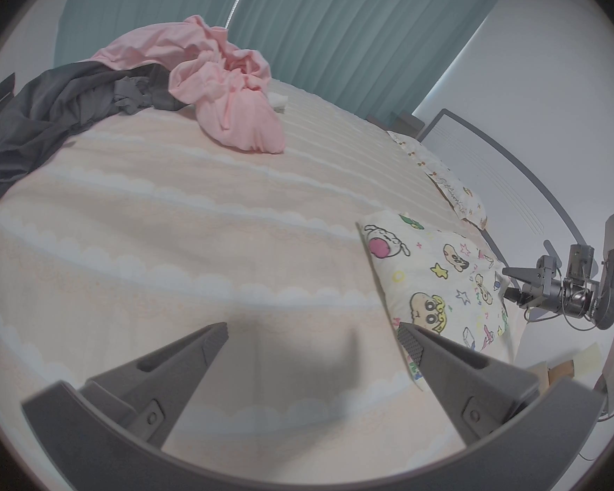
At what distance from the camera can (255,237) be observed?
14.7cm

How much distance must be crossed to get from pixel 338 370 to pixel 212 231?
13.6 cm

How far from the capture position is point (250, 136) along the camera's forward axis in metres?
0.196

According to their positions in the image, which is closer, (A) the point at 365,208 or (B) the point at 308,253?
(B) the point at 308,253

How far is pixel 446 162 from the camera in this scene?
0.988m

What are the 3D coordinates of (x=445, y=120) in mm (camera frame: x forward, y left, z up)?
(975, -1052, 946)

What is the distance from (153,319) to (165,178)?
0.417 feet

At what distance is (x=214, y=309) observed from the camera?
0.101 metres

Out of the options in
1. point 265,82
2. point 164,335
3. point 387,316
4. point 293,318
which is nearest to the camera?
point 164,335

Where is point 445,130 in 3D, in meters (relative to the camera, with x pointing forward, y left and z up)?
(0.983, -1.030, 0.853)

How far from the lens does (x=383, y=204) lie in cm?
29.2

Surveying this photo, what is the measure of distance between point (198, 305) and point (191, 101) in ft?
0.872

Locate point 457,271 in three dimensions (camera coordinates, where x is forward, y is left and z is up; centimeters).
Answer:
(17.5, -17.8, -3.3)

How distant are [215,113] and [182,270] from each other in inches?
7.64

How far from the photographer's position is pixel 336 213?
0.214 m

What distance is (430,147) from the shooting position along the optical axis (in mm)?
1102

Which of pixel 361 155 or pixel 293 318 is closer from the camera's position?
pixel 293 318

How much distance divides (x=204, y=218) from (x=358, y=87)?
1628mm

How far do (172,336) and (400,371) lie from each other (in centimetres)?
16.8

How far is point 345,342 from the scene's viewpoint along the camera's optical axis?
12.3 centimetres

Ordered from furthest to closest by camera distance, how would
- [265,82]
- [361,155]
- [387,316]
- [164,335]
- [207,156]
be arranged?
1. [361,155]
2. [265,82]
3. [207,156]
4. [387,316]
5. [164,335]

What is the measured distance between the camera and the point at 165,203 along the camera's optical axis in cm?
12.5

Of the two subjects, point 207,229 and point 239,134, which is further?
point 239,134
